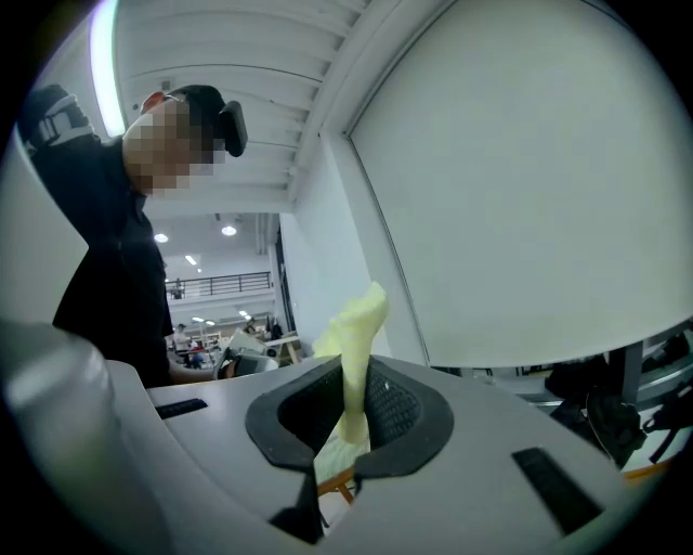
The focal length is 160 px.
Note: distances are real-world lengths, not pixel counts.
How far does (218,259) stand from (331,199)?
6.62 m

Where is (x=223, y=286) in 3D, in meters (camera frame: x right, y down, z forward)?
(-5.028, 0.404, 5.398)

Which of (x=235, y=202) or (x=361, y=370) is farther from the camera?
(x=235, y=202)

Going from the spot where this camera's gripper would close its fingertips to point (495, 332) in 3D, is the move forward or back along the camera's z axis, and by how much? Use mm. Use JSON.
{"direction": "forward", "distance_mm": 378}

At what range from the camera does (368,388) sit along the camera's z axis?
0.288 ft

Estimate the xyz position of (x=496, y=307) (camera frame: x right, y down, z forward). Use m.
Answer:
(0.527, 0.114, 0.484)

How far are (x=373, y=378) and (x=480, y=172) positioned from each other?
764mm

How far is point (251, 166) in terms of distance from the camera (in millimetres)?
1512

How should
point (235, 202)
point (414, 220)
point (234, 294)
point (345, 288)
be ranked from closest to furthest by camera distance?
point (414, 220) → point (345, 288) → point (235, 202) → point (234, 294)

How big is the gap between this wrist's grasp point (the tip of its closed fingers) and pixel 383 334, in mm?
701

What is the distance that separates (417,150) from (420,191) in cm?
23.4

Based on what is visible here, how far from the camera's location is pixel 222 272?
536.9 cm

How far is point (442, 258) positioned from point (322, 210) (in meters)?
0.98

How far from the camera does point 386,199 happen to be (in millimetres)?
938

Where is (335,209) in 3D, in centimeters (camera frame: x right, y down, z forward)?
(-12.0, -44.7, 105.2)

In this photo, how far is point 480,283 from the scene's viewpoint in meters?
0.54

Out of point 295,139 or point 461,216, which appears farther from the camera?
point 295,139

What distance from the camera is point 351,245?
3.007 feet

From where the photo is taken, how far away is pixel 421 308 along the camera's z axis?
79.4 cm

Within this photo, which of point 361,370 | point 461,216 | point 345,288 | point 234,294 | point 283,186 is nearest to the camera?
point 361,370

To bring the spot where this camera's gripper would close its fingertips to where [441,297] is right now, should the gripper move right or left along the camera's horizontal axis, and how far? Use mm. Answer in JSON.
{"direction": "right", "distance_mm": 409}

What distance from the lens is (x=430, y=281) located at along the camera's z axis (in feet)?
2.42

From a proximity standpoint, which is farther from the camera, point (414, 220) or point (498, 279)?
point (414, 220)

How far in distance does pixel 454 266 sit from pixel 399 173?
0.59 m

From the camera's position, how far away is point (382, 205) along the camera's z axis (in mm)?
970

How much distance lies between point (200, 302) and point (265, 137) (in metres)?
6.58

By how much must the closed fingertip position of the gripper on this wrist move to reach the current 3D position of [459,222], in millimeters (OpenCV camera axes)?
(443, -272, 480)
